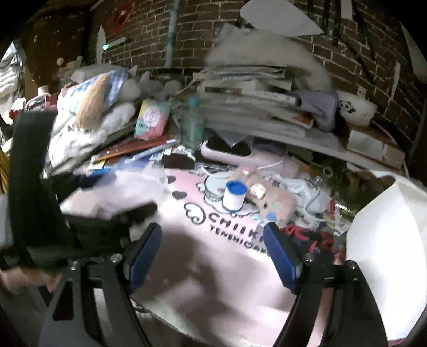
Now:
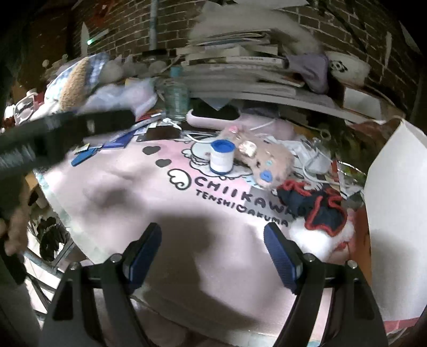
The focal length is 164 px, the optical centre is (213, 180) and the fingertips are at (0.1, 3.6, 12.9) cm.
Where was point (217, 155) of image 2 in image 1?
[230, 195]
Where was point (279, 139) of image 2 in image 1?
[285, 177]
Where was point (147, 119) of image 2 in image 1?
[162, 144]
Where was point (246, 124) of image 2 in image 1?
[257, 162]
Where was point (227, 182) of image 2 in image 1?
[237, 219]
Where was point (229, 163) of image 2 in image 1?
[240, 202]
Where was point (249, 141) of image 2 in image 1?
[259, 184]
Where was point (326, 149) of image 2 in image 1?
[327, 186]
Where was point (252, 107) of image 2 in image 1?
[263, 143]
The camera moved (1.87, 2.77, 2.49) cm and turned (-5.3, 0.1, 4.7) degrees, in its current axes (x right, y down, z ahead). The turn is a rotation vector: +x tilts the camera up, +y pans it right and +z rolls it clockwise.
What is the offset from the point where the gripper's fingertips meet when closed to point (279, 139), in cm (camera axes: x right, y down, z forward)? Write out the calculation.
In image 1: (285, 177)
Lens distortion: too large to triangulate
Estimated depth: about 26.5 cm
Right of the camera: about 11.6 cm
Down from the camera: about -7.3 cm
Offset = (right, down, depth) - fingertips = (11.6, -7.3, 26.5) - (0.1, 3.6, 12.9) = (11.5, -10.9, 13.6) cm
Between the fingers? no
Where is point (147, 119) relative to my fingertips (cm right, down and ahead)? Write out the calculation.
In image 1: (162, 144)
Lens distortion: too large to triangulate
Estimated depth: about 29.6 cm
Right of the camera: about -13.3 cm
Down from the camera: about -12.5 cm
Offset = (right, down, depth) - fingertips = (-13.3, -12.5, 29.6) - (0.1, 3.6, 12.9) = (-13.4, -16.1, 16.7) cm
Between the fingers? no
